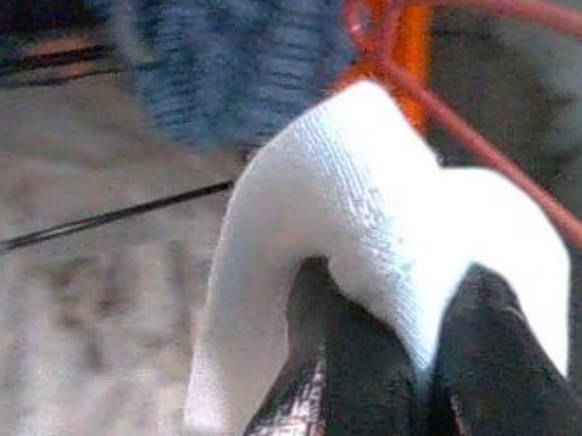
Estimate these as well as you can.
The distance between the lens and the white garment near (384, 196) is 71 mm.
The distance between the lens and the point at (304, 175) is 79 mm.
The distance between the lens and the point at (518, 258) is 85 mm.
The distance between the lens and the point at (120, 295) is 1199 mm.
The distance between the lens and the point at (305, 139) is 80 mm.
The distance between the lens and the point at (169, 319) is 1156 mm.
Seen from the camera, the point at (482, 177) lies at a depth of 84 mm.
